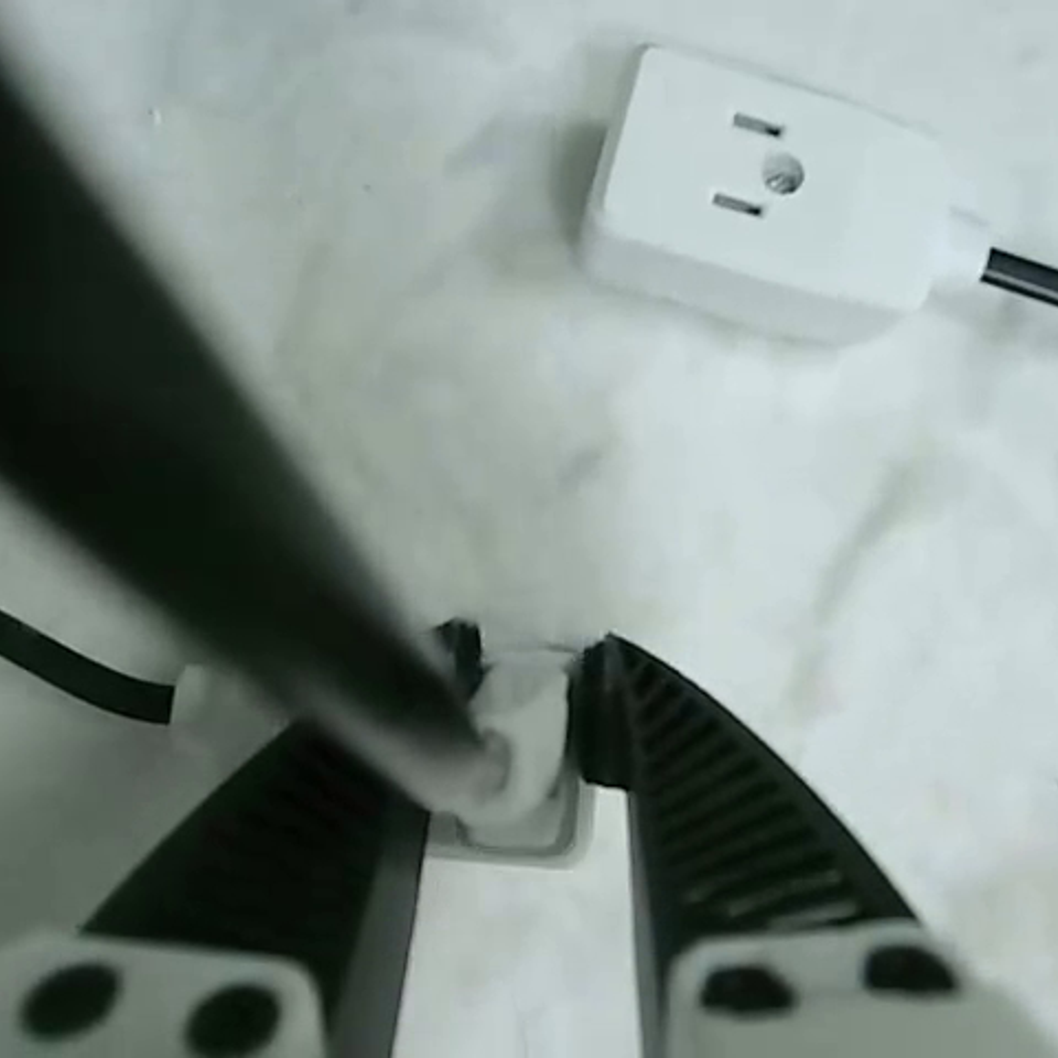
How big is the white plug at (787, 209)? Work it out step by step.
True size ≈ 6.0 cm
Edge pixels: (601, 152), (981, 269)
Size in the image = √((981 - 601)² + (269 - 152)²) = 398 px
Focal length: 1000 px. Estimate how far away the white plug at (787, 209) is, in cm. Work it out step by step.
Distance = focal length · true size / size in the image = 1000 · 6.0 / 398 = 15.1 cm
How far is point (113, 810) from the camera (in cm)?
14.6
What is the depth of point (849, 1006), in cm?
7.2
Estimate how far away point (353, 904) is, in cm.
8.5
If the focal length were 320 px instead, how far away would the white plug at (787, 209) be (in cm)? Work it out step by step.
Distance = focal length · true size / size in the image = 320 · 6.0 / 398 = 4.8 cm
